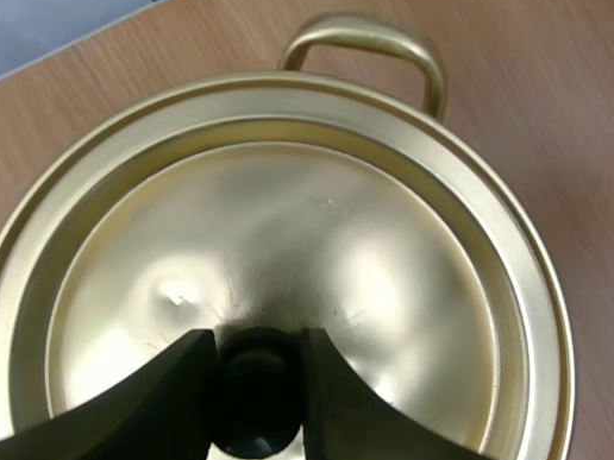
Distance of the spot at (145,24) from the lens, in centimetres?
That's 23.1 centimetres.

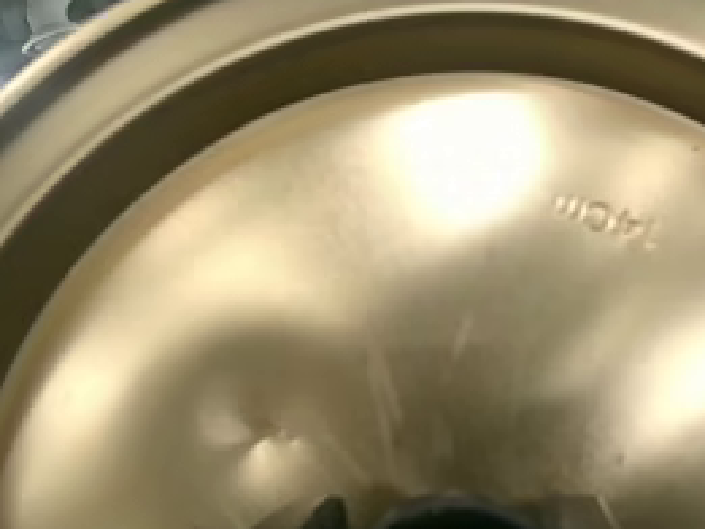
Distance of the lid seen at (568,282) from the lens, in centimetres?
That's 14.3 centimetres.

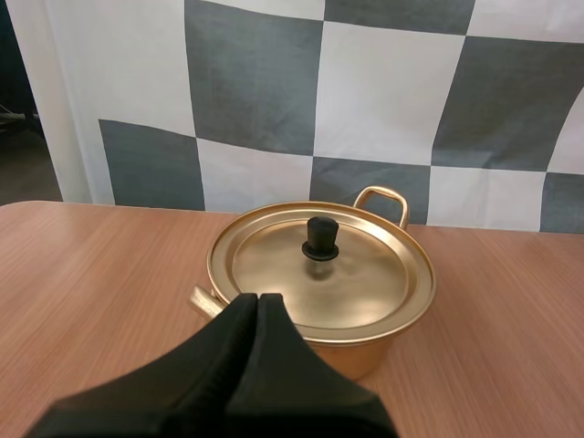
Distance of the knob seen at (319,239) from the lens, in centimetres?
That's 25.6 centimetres.

